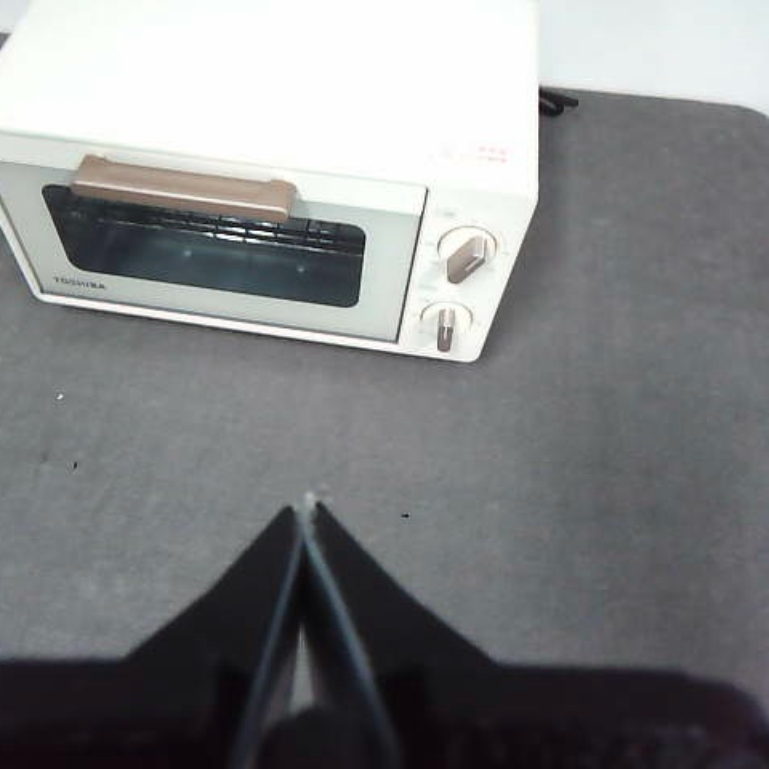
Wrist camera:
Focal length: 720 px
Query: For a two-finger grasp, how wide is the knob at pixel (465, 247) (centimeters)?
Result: about 3 centimeters
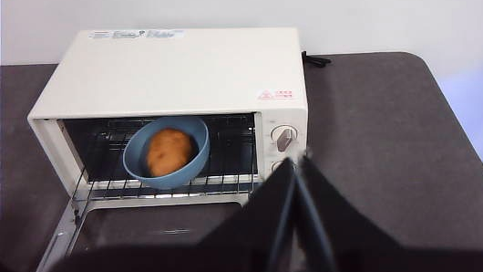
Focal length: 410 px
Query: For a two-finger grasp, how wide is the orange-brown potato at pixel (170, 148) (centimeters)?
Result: about 6 centimeters
